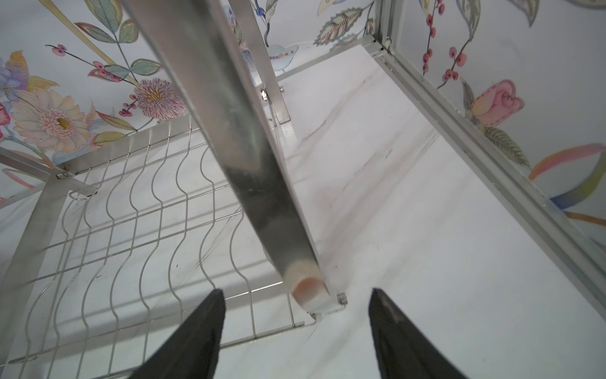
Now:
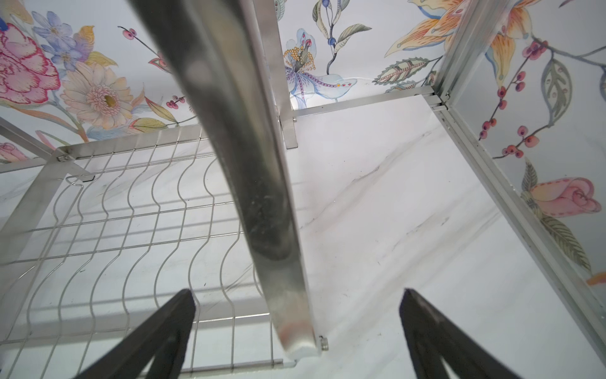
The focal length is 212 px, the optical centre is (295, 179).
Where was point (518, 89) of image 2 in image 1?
[440, 12]
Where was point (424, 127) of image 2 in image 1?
[364, 73]
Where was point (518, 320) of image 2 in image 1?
[458, 223]
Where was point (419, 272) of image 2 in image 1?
[368, 205]
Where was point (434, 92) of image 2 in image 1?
[375, 39]
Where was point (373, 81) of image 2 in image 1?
[314, 43]
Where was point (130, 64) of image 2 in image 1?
[71, 81]
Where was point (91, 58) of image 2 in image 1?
[30, 83]
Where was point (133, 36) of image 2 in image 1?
[64, 52]
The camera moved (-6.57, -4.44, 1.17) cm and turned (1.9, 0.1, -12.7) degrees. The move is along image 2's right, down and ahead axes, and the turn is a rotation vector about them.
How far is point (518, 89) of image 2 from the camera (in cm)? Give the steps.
In image 1: (440, 12)
Lens distortion: small, but non-square pixels can throw off triangulation
Depth by eye ≈ 30.6 cm
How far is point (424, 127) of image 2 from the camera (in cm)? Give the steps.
In image 1: (364, 73)
Lens distortion: small, but non-square pixels can throw off triangulation
Depth by eye ≈ 35.6 cm
